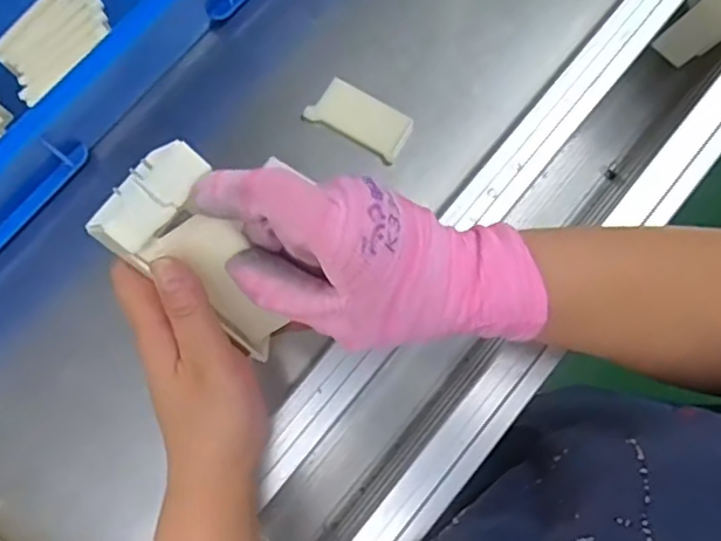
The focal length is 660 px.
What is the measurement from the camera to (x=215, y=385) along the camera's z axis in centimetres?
28.6

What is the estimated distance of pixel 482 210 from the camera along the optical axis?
15.32 inches

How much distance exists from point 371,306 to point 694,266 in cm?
16.2

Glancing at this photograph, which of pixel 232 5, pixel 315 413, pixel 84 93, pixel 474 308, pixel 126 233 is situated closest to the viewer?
pixel 126 233

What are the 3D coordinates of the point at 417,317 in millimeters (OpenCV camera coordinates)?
(24, 20, 284)

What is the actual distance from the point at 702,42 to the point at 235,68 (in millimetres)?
359

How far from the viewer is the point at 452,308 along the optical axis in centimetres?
29.2

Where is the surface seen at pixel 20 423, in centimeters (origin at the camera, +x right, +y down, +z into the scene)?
(-25.7, 11.6, 50.1)

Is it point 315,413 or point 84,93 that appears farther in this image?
point 84,93

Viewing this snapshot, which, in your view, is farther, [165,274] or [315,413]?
[315,413]

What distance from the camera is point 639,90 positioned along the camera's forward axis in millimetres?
512

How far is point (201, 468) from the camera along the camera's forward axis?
286 mm

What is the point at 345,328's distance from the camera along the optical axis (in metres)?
0.29

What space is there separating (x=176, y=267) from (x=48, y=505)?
0.31 meters

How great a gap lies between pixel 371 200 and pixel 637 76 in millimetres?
342

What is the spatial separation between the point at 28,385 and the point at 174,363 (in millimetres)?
285

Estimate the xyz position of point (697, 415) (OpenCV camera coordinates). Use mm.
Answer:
(143, 61, 281)

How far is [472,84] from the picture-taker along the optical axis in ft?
1.74

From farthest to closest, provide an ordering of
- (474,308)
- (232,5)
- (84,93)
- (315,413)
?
(232,5), (84,93), (315,413), (474,308)

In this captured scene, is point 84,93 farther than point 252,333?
Yes

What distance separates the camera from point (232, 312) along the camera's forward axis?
326 mm

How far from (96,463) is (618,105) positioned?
0.49 metres

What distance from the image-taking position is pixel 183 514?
0.29 metres
